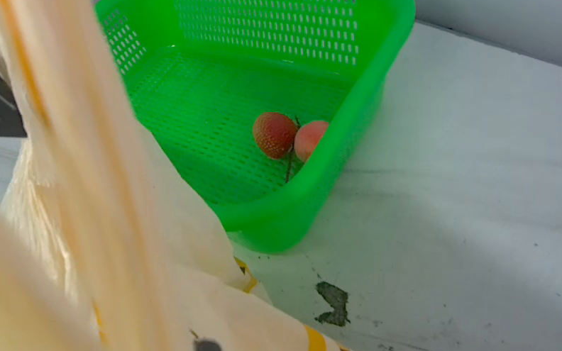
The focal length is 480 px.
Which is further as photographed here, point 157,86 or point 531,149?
point 157,86

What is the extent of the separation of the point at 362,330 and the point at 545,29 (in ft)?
0.973

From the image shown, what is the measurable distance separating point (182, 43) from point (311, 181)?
0.351m

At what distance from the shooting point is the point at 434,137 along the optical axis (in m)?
0.433

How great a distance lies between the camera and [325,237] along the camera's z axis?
400 millimetres

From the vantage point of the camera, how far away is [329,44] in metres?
0.481

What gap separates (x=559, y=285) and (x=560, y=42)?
21.5cm

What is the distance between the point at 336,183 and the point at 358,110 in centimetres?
9.9

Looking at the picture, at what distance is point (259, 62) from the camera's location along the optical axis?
21.17 inches

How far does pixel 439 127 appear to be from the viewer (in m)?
0.438

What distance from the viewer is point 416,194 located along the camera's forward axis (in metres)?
0.405

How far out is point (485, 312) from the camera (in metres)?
0.346

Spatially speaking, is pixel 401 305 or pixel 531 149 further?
pixel 531 149

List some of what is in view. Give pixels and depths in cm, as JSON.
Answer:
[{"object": "bright green perforated plastic basket", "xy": [264, 30], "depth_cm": 51.4}]

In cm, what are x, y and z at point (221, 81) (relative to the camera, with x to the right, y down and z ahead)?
(-7.0, -10.2, 53.7)

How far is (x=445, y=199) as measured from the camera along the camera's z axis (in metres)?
0.397

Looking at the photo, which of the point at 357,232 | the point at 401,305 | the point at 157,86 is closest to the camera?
the point at 401,305

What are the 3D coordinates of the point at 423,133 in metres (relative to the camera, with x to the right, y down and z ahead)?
(0.116, -0.037, 0.437)
